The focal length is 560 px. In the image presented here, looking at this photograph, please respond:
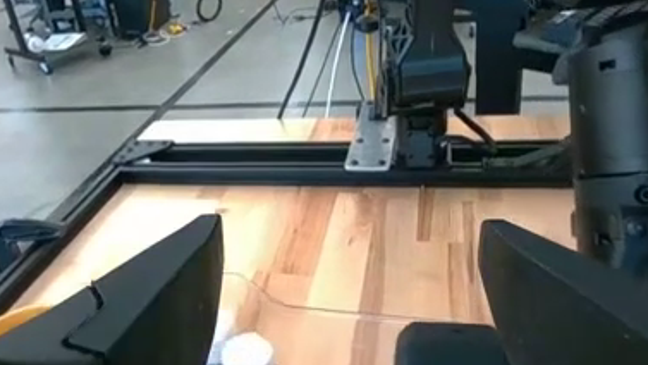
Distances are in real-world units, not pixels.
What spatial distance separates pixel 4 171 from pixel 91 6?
2134mm

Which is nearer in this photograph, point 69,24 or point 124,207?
point 124,207

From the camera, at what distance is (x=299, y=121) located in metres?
0.77

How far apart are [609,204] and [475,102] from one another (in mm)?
788

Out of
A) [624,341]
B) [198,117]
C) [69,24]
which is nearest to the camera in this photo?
[624,341]

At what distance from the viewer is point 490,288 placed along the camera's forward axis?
0.10 m

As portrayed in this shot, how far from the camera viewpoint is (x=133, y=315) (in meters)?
0.07

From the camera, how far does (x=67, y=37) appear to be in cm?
402.7

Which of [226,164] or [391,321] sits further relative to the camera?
[226,164]

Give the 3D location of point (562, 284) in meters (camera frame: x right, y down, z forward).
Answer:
(0.033, 0.014, 0.080)

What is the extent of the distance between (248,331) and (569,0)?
13.96 inches

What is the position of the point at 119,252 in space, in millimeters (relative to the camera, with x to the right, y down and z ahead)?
(-209, 71, 564)

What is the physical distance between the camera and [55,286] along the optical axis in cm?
52.5

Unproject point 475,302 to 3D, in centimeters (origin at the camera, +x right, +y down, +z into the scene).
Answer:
(12.1, 9.6, 46.2)

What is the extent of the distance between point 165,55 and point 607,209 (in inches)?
159.52

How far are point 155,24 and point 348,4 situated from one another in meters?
3.72

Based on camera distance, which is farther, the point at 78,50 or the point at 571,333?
the point at 78,50

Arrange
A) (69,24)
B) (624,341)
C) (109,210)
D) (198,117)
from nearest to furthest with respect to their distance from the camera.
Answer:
(624,341) < (109,210) < (198,117) < (69,24)

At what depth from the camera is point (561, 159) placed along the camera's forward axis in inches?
22.65

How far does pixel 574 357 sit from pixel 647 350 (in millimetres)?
15

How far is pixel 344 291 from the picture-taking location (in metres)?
0.48

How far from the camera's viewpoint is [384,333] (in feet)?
1.45

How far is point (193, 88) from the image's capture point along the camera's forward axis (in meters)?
3.35
